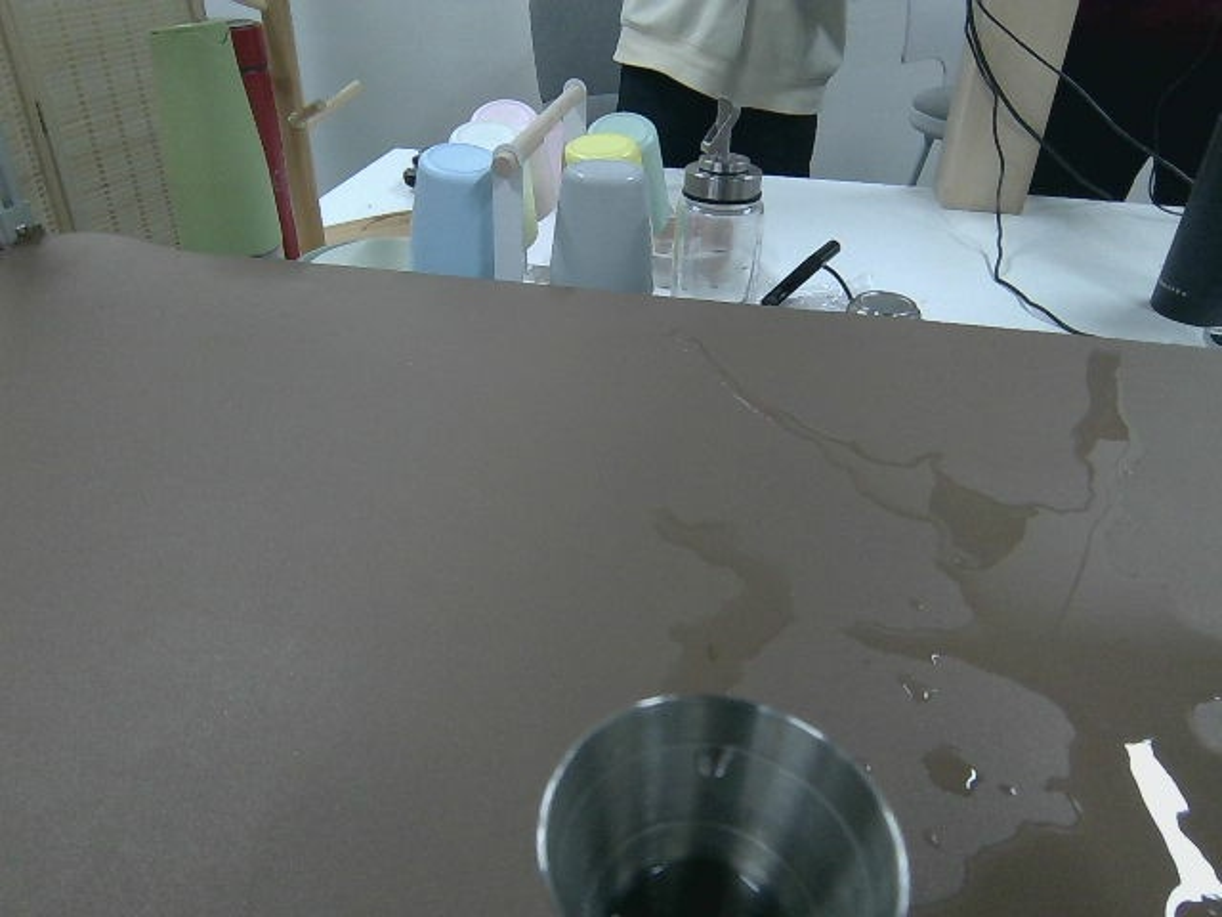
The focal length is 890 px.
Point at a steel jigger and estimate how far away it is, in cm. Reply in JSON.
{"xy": [724, 812], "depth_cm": 13.8}
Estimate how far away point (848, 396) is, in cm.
45.3
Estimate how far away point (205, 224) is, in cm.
61.4
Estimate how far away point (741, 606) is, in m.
0.319
